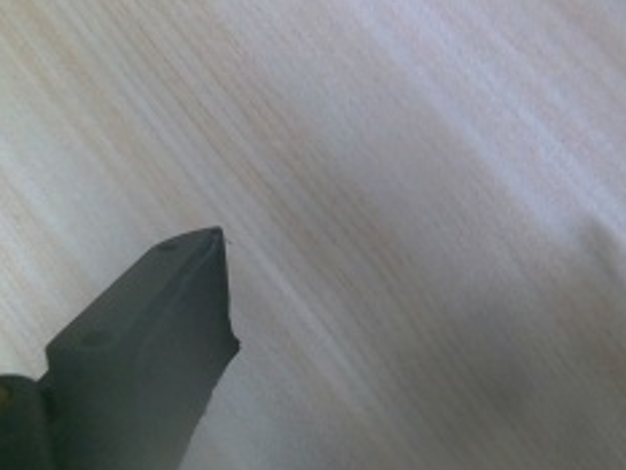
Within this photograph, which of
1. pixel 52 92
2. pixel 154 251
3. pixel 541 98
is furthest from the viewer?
pixel 52 92

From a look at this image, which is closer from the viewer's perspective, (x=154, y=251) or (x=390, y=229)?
(x=154, y=251)

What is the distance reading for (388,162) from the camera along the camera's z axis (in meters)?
0.12

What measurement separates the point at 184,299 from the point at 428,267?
0.06m

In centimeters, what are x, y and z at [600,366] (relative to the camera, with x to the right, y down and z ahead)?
(6.0, 2.8, 11.5)

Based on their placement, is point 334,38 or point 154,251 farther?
point 334,38

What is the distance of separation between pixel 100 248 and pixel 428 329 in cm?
7.4

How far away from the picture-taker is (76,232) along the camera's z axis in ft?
0.44

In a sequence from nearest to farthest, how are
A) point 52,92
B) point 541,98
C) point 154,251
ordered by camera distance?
point 154,251 < point 541,98 < point 52,92

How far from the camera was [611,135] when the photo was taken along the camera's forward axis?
11.2cm

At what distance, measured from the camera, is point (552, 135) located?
114mm

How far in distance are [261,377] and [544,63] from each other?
0.09 m

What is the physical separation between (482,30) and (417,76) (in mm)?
16

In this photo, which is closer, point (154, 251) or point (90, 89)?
point (154, 251)

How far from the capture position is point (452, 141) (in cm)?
11.9

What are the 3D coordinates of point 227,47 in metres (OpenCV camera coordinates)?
(-0.018, -0.040, 0.127)

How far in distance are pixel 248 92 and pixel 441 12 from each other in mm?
44

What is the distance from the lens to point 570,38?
11.3cm

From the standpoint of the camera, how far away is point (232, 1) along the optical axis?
4.95 inches

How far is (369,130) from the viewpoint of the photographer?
12.2cm

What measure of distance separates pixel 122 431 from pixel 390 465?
73 mm

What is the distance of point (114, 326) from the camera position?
7.2 cm

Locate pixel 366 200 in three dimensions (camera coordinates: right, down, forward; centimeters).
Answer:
(1.2, -0.7, 12.3)
